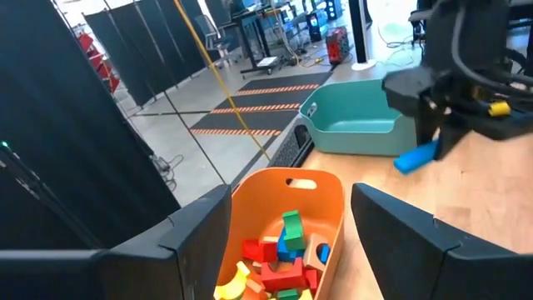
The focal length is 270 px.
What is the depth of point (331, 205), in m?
0.47
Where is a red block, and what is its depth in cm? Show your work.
Location: (284, 280)
Endpoints: (261, 278), (303, 272)
Apparent size = √((303 - 261)² + (278 - 272)²) = 42 px
Actual size ≈ 6.0 cm
Depth = focal length × actual size / apparent size = 270 × 6.0 / 42 = 38.6 cm
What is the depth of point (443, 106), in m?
0.31
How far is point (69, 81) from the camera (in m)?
1.16
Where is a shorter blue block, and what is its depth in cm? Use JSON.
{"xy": [287, 255], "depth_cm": 44.6}
